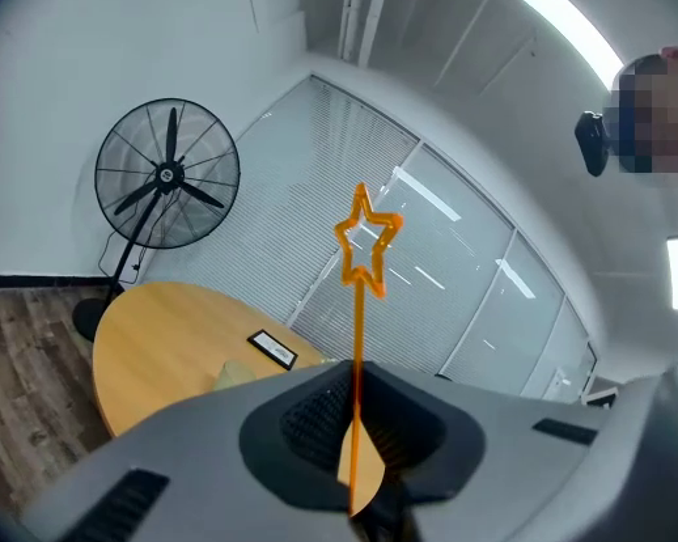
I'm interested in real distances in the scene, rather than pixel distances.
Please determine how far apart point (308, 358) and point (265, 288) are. Roughly 50.3cm
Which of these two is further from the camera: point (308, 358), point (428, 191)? Point (428, 191)
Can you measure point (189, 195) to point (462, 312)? Roughly 184.1cm
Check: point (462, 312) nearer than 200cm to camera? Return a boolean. True
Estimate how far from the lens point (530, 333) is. Roughly 124.0cm
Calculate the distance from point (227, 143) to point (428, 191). Roughly 126.4cm
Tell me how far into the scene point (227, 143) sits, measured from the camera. Roughly 85.6cm
